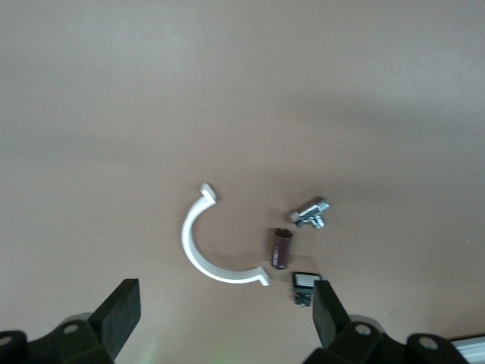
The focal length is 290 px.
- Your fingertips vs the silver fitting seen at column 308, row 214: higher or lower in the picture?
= lower
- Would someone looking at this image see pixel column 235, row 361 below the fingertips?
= yes
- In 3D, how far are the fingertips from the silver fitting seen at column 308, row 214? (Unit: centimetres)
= 30.6
